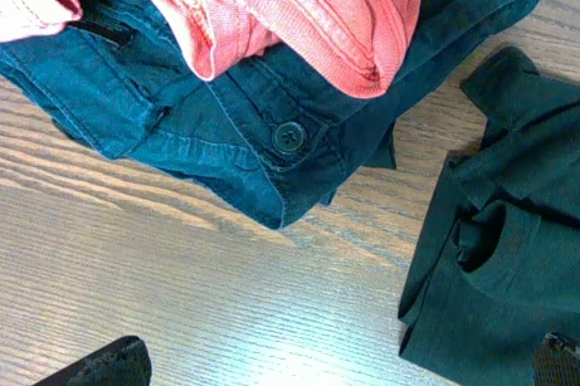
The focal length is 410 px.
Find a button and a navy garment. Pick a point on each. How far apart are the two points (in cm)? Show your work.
Button: at (291, 133), depth ≈ 20.5 cm
Navy garment: at (259, 133), depth ≈ 20.1 cm
Offset in the image plane ≈ 1.5 cm
Depth offset = 20.5 - 20.1 = 0.4 cm
Distance = sqrt(offset in the image plane^2 + depth offset^2) = sqrt(1.5^2 + 0.4^2) = 1.6 cm
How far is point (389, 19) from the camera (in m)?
0.18
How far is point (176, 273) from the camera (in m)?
0.30
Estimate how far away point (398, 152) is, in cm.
29.9
